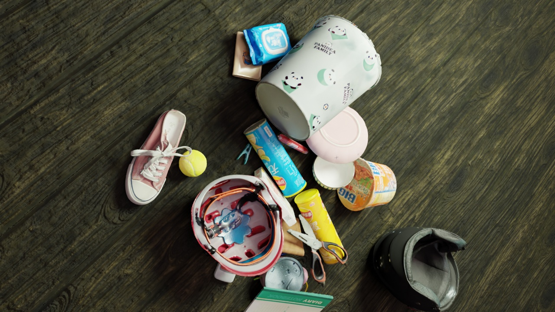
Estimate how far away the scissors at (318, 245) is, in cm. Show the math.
Edge pixels: (298, 218), (347, 256)
Real size across the view: about 16.5 cm
Size in pixels = sqrt((347 - 298)^2 + (256 - 218)^2) = 62 px
Focal length: about 400 px
Depth = focal length * real size / size in pixels = 400 * 16.5 / 62 = 106.5 cm
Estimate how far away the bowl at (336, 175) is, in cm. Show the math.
Edge pixels: (312, 171), (354, 171)
Real size across the view: about 11.9 cm
Size in pixels = 354 - 312 = 42 px
Depth = focal length * real size / size in pixels = 400 * 11.9 / 42 = 113.3 cm
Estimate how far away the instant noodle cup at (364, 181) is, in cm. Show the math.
Edge pixels: (337, 190), (396, 190)
Real size across the view: about 17.1 cm
Size in pixels = 396 - 337 = 59 px
Depth = focal length * real size / size in pixels = 400 * 17.1 / 59 = 115.9 cm
